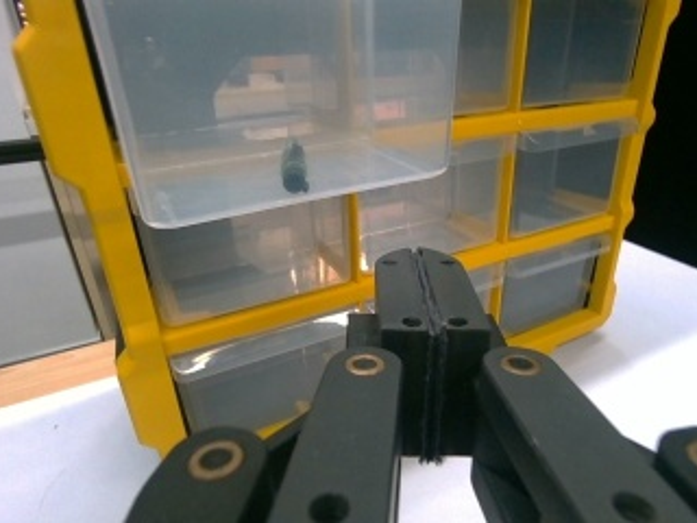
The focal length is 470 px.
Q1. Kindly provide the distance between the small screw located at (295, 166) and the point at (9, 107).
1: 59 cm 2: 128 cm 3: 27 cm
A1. 2

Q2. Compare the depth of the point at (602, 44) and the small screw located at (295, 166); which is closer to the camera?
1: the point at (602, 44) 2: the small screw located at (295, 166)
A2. 2

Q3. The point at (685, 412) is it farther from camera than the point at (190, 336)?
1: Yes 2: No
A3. 1

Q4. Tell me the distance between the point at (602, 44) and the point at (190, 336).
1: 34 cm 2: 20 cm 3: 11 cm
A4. 1

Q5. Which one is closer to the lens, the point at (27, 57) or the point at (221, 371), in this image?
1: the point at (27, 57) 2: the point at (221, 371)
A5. 1

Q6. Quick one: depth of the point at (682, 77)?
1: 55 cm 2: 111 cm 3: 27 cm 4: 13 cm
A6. 2

